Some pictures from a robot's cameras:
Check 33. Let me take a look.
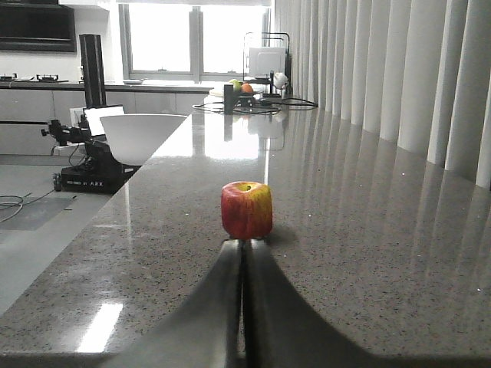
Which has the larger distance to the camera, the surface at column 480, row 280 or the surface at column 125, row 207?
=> surface at column 125, row 207
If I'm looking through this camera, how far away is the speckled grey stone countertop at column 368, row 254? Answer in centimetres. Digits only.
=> 44.9
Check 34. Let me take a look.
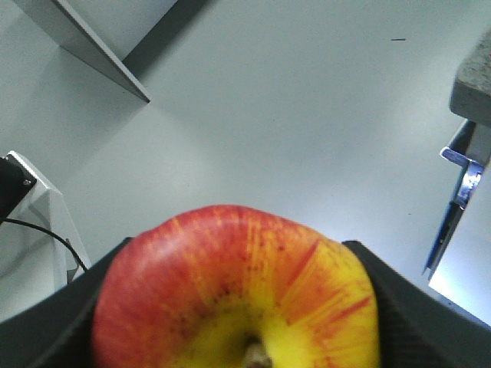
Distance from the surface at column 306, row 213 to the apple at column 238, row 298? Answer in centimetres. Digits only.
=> 107.5
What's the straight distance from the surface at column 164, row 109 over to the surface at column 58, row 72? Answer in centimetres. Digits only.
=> 72.5
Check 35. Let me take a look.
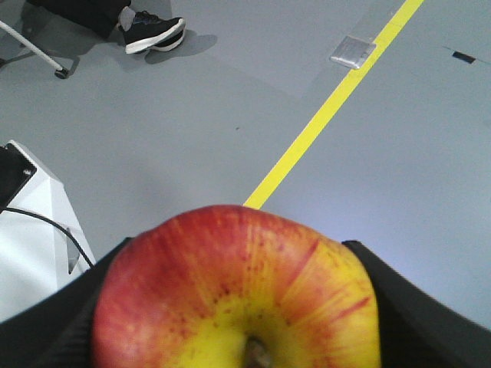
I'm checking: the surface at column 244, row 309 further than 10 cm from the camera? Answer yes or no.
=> no
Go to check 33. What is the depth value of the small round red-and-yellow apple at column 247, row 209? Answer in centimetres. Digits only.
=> 44.7
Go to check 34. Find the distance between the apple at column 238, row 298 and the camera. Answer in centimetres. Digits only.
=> 8.4
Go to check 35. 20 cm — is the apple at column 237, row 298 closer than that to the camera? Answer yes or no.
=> yes
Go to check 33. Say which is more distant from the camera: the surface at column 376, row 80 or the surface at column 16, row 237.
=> surface at column 16, row 237
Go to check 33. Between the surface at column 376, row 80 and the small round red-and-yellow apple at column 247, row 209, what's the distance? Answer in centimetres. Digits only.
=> 102.0
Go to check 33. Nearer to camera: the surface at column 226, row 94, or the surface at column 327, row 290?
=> surface at column 327, row 290
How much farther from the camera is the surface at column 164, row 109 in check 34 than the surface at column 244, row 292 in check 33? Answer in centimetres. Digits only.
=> 142.3
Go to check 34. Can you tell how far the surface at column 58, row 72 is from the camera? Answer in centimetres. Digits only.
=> 187.9
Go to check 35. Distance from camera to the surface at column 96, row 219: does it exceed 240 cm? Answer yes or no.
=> no
